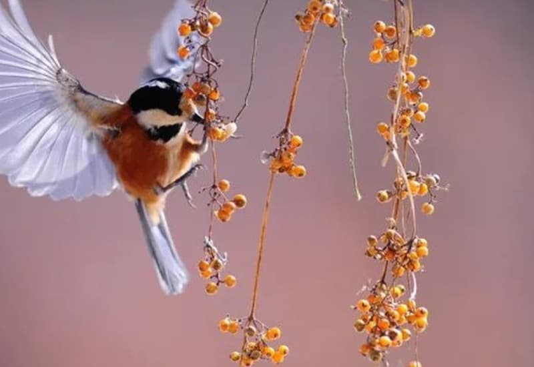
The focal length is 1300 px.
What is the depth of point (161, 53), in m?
0.718
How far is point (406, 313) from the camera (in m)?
0.564
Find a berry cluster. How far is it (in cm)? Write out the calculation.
Location: (214, 269)
Edges: (205, 238), (218, 289)
Size in the image = sqrt((218 - 205)^2 + (289 - 238)^2) = 53 px
Physical size: about 2.4 cm
Depth = focal length * physical size / size in the image = 1300 * 2.4 / 53 = 58.9 cm
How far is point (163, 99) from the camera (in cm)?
66.3
